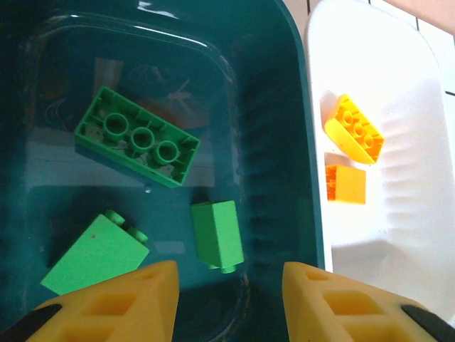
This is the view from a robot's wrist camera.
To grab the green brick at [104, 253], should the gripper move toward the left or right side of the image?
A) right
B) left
B
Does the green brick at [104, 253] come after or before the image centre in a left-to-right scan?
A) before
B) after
A
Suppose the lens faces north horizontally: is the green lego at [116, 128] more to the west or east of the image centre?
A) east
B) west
B
